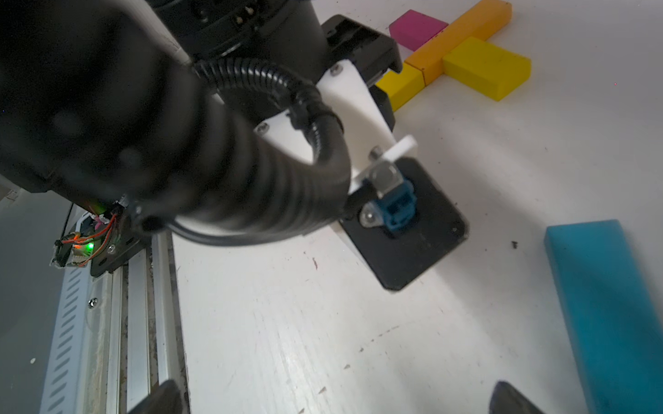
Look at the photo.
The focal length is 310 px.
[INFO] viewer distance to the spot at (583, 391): 5.1 inches
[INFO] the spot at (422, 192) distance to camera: 4.5 inches
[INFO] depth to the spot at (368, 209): 4.4 inches
